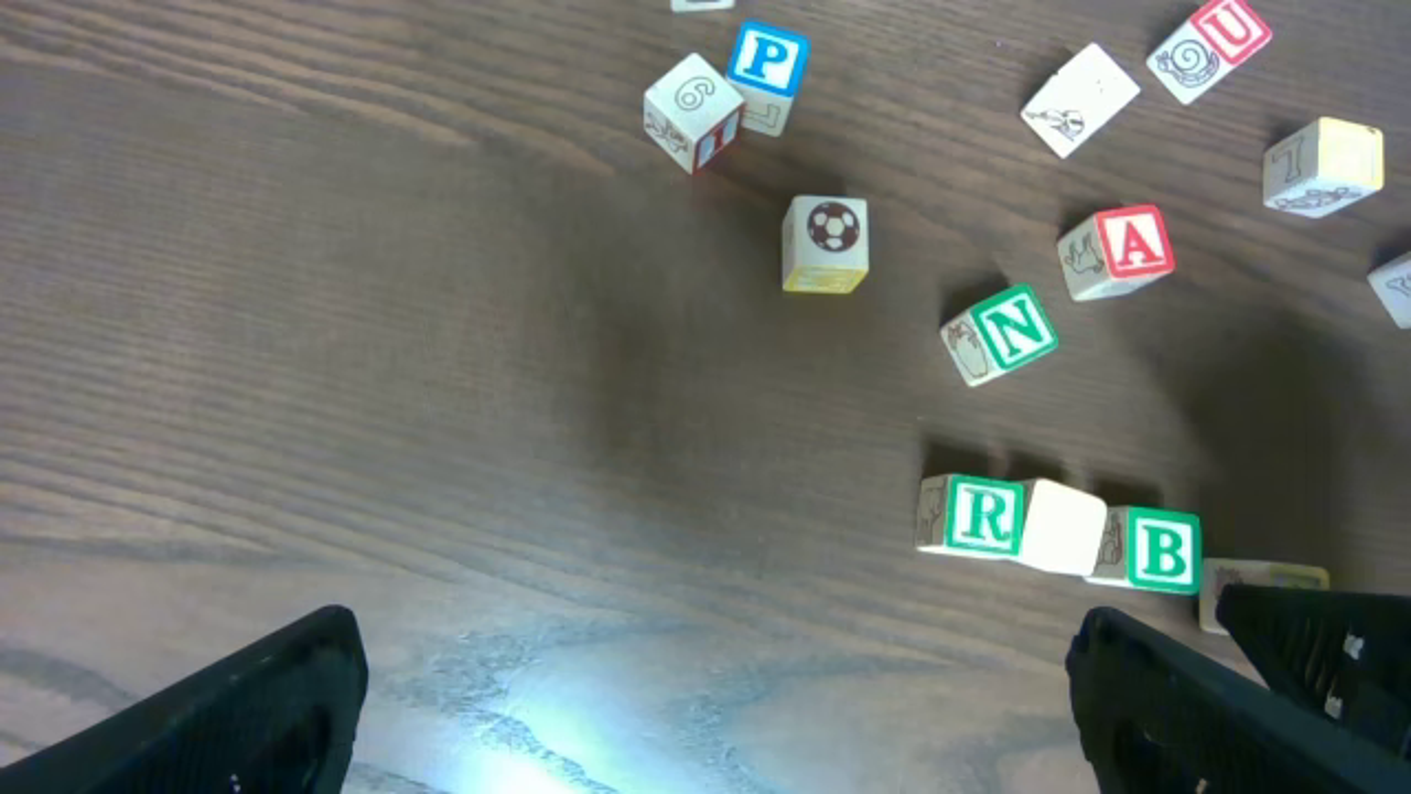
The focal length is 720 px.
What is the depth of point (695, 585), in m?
0.284
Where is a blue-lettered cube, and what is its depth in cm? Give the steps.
Position in the image: (772, 51)
Edges: (728, 67), (797, 89)
Apparent size = √((797 − 728)² + (89 − 67)²) = 72 px
Physical size ≈ 3.0 cm
Distance from the camera = focal length × physical size / apparent size = 720 × 3.0 / 72 = 30.0 cm
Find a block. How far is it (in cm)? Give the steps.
Position in the image: (1090, 89)
Edges: (1056, 75), (1102, 126)
Apparent size = √((1102 − 1056)² + (126 − 75)²) = 69 px
Physical size ≈ 3.0 cm
Distance from the camera = focal length × physical size / apparent size = 720 × 3.0 / 69 = 31.3 cm
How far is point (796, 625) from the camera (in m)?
0.284
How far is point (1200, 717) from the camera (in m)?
0.069
